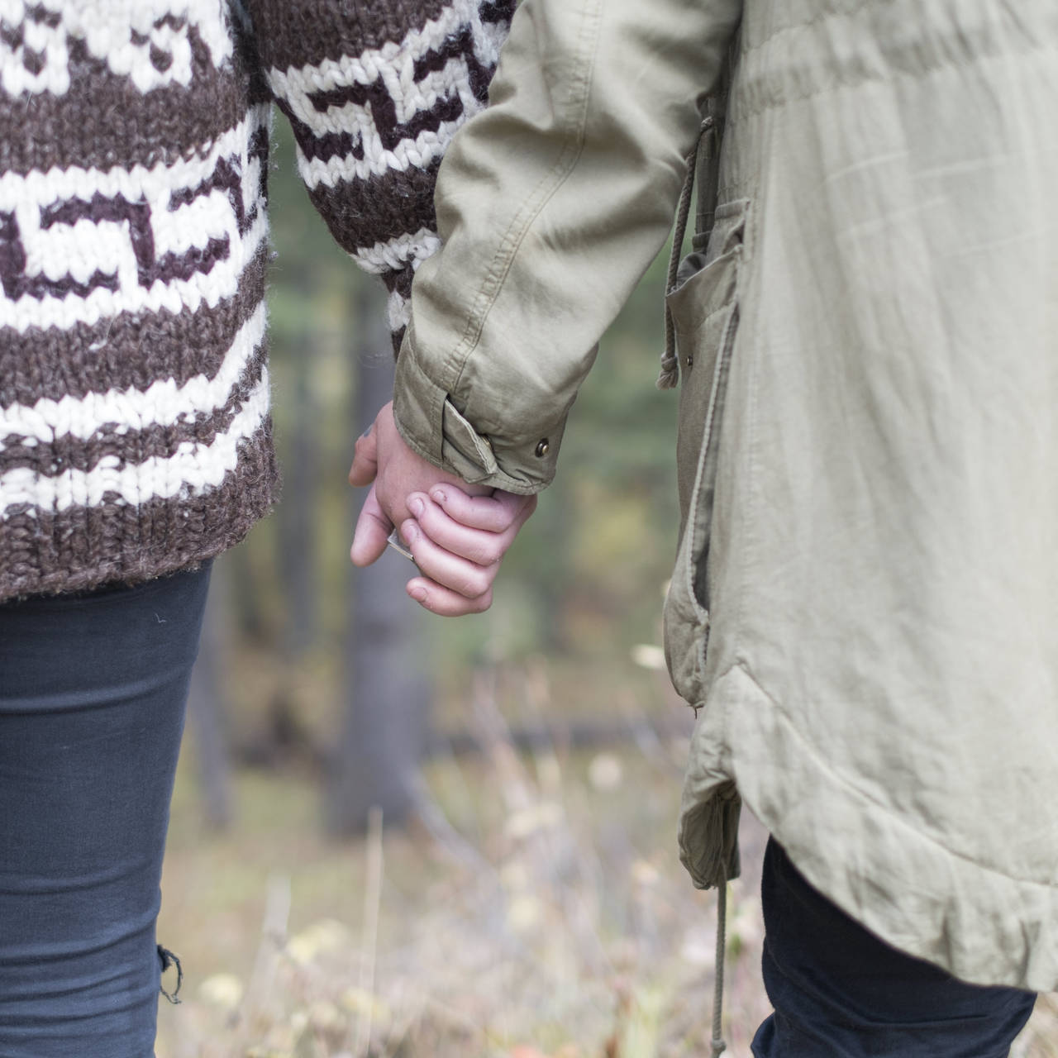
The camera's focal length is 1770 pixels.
Q1. Compare the real-world size of the jacket pocket and the jacket cuff. Which is larger?
a. the jacket pocket
b. the jacket cuff
A1. a.

Q2. Using depth, how far is the jacket cuff at pixel (462, 436) from the jacket pocket at pixel (701, 440)?
a. 1.06m
b. 0.17m
c. 0.31m
d. 0.57m
A2. b.

